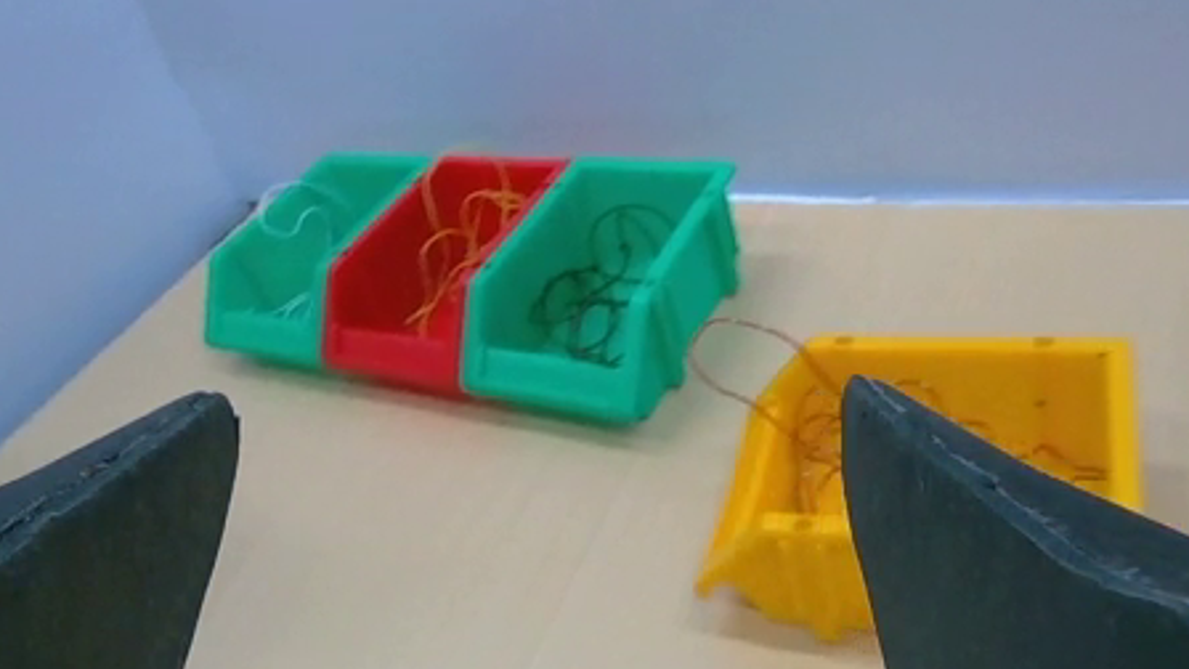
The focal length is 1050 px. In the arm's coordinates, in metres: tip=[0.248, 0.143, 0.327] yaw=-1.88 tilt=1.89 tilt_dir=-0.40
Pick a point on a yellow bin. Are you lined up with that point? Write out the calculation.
Yellow bin: at (1052, 399)
Going straight down, the gripper lands: below the picture
Error right in the picture ≈ 0.152 m
Error up in the picture ≈ 0.254 m
Picture right, in the arm's axes = (cos(yaw), sin(yaw)) = (cos(-1.88), sin(-1.88)) = (-0.304, -0.953)
Picture up, in the arm's axes = (-sin(yaw), cos(yaw)) = (0.953, -0.304)
Move = error right * picture right + error up * picture up = 0.152 * (-0.304, -0.953) + 0.254 * (0.953, -0.304) = (0.196, -0.222) m
Goal = tip + move = (0.248, 0.143) + (0.196, -0.222) = (0.444, -0.079) m
Distance to move = sqrt(0.196^2 + (-0.222)^2) = 0.296 m
Lined up (within 0.02 m)? 0.296 >= 0.02, so no
